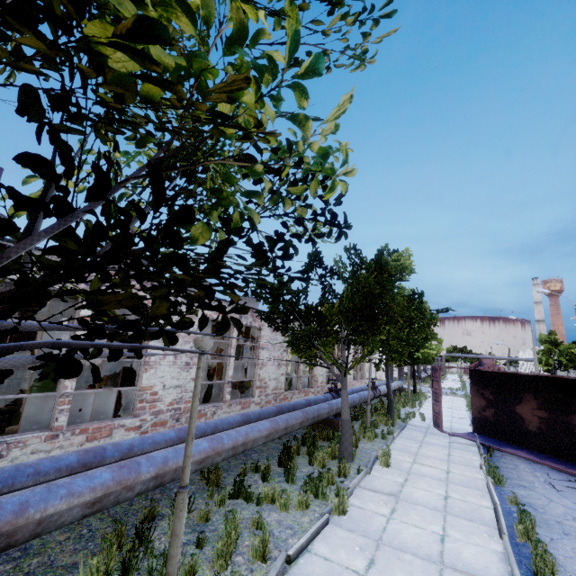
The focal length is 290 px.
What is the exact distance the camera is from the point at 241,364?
3077 centimetres

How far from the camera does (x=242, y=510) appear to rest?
593 cm

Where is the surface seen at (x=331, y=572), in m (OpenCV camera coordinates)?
(0.67, 4.37, 4.42)

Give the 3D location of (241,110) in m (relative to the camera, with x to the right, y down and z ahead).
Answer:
(-0.31, -1.20, 1.94)

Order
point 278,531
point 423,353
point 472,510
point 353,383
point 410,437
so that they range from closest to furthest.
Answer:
point 278,531
point 472,510
point 410,437
point 353,383
point 423,353

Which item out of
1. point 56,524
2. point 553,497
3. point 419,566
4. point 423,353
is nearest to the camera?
point 56,524

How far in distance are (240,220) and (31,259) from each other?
146 cm

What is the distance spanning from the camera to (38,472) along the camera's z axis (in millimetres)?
4371

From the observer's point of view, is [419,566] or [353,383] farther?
[353,383]

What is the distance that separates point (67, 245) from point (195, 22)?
1632 millimetres

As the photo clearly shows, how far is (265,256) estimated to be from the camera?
9.23 feet

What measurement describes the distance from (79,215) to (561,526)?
10.2 m

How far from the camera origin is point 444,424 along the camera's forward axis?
52.2 ft

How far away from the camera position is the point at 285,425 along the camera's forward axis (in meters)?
8.65

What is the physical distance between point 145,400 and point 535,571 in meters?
9.03

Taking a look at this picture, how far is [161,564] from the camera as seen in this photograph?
14.2ft

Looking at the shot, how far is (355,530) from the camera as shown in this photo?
5.55 metres

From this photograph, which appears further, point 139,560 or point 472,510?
point 472,510

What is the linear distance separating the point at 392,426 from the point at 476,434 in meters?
3.74

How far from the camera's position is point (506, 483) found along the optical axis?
27.4ft

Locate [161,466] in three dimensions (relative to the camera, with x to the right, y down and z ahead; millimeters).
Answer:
(-2200, 3109, 5012)

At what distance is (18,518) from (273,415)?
23.8 ft

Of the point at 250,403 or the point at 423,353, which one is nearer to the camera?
the point at 250,403
